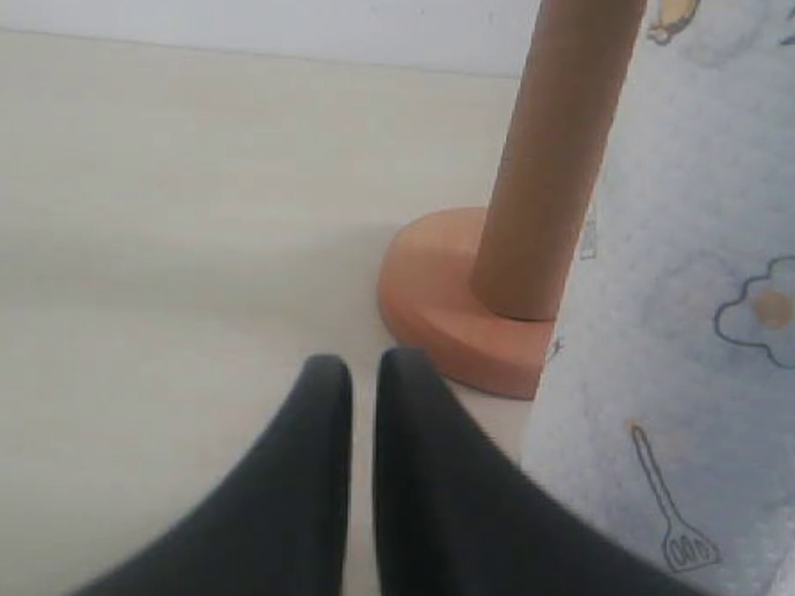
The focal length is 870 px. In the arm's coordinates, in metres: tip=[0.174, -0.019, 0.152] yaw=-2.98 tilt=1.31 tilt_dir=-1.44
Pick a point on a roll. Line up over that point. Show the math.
Roll: pixel (740, 279)
Going straight down, the gripper lands: below the picture
Gap right in the picture: about 0.074 m
Gap up in the picture: about 0.057 m
Picture right, in the arm's axes = (cos(yaw), sin(yaw)) = (cos(-2.98), sin(-2.98)) = (-0.987, -0.161)
Picture up, in the arm's axes = (-sin(yaw), cos(yaw)) = (0.161, -0.987)
Move = gap right * picture right + gap up * picture up = 0.074 * (-0.987, -0.161) + 0.057 * (0.161, -0.987) = (-0.064, -0.068) m
Target = tip + move = (0.174, -0.019) + (-0.064, -0.068) = (0.110, -0.087) m
Length of the move = sqrt((-0.064)^2 + (-0.068)^2) = 0.093 m
Lined up before the move (within 0.02 m)? 0.093 >= 0.02, so no
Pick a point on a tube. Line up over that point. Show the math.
Tube: pixel (571, 82)
Going straight down, the gripper lands: below the picture
Gap right in the picture: about 0.089 m
Gap up in the picture: about 0.241 m
Picture right, in the arm's axes = (cos(yaw), sin(yaw)) = (cos(-2.98), sin(-2.98)) = (-0.987, -0.161)
Picture up, in the arm's axes = (-sin(yaw), cos(yaw)) = (0.161, -0.987)
Move = gap right * picture right + gap up * picture up = 0.089 * (-0.987, -0.161) + 0.241 * (0.161, -0.987) = (-0.049, -0.252) m
Target = tip + move = (0.174, -0.019) + (-0.049, -0.252) = (0.125, -0.271) m
Length of the move = sqrt((-0.049)^2 + (-0.252)^2) = 0.257 m
Lined up before the move (within 0.02 m)? 0.257 >= 0.02, so no
